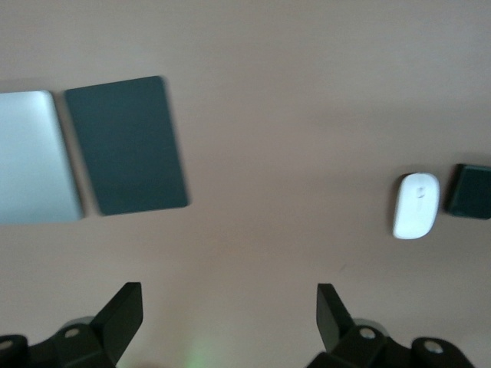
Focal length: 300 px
How wide does the white mouse measure in centimeters? Leave out the unit.
6

What's the real length of the white mouse, longest dimension in centimeters? Leave out the unit.
11

